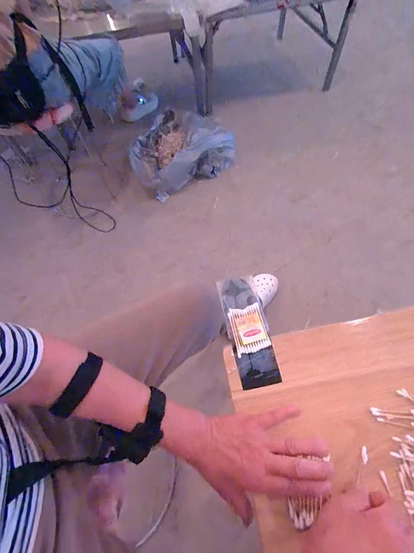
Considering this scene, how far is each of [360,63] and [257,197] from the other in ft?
3.34

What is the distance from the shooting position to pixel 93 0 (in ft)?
3.06

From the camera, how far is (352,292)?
3.230 feet

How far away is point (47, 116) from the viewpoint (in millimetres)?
790

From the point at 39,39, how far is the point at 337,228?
117.9cm

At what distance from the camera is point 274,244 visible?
1090 mm

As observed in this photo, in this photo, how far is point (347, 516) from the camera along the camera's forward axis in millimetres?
311

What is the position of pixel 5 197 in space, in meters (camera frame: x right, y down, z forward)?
(-0.946, -0.371, 1.241)

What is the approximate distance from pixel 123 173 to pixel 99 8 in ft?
1.97

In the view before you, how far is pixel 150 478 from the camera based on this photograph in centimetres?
76.7

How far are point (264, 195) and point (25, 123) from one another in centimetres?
94.6

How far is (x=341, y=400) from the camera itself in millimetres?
380

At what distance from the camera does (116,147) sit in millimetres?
1234

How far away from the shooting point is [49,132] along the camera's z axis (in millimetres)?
1012

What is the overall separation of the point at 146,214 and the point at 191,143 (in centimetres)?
37.7

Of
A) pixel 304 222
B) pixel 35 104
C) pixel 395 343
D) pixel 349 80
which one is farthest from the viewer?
pixel 349 80

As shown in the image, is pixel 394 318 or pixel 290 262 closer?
pixel 394 318

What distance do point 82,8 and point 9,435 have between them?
1499 mm

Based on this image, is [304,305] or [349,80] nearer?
[304,305]

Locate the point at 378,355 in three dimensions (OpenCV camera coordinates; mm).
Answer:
(260, 119, 402)

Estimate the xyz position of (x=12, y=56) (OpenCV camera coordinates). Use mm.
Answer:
(-508, -573, 676)

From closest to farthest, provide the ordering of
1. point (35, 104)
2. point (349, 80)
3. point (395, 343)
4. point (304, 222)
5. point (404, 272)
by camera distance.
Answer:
point (395, 343) < point (35, 104) < point (404, 272) < point (304, 222) < point (349, 80)
